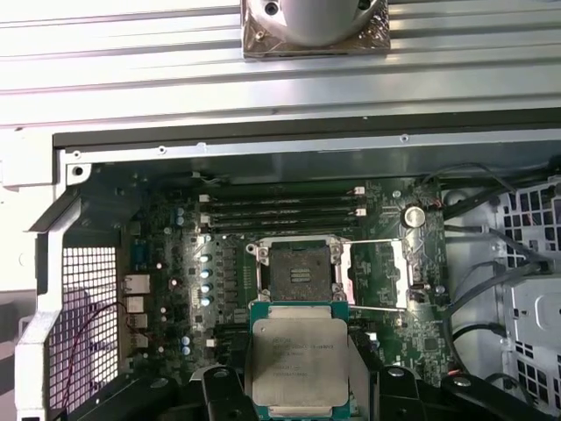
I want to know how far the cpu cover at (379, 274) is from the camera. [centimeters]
33.7 centimeters
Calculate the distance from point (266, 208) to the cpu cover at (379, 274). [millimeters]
127 millimeters
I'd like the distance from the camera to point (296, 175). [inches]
12.8 inches
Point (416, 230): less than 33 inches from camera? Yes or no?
yes
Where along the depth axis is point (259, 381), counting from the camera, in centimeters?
15.6 centimeters
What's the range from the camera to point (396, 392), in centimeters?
9.9 centimeters
